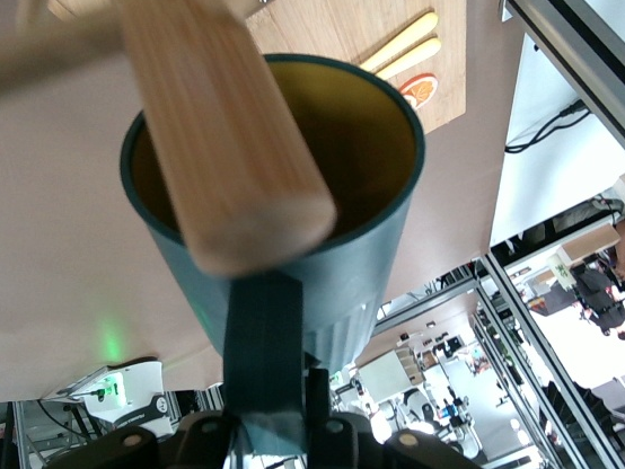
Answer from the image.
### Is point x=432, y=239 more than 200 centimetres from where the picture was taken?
no

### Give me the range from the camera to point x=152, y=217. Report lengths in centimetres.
about 10.7 centimetres

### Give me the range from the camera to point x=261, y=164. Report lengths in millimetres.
about 88 millimetres

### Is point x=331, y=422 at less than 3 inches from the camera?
no

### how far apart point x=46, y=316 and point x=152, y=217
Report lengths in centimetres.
about 70.1 centimetres

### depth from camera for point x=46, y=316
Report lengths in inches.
about 26.8 inches

